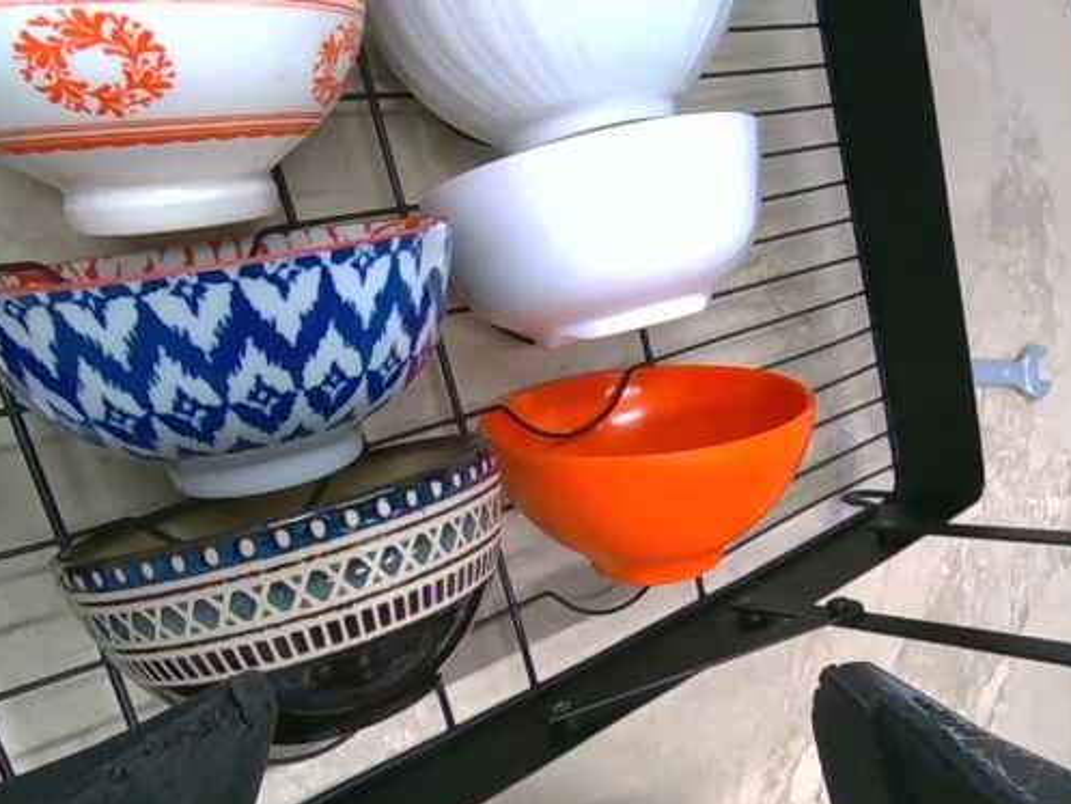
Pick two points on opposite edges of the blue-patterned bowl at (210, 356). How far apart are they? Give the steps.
True size: about 9.0 cm
Edges: (18, 398), (438, 339)
Size in pixels = sqrt((438 - 18)^2 + (398 - 339)^2) = 424 px
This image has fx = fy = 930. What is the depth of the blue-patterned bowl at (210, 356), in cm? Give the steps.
Distance = focal length * true size / size in pixels = 930 * 9.0 / 424 = 19.7 cm
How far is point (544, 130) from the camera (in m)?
0.266
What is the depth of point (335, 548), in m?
0.195
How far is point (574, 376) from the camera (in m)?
0.361
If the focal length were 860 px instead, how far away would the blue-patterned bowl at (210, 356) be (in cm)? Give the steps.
Distance = focal length * true size / size in pixels = 860 * 9.0 / 424 = 18.3 cm
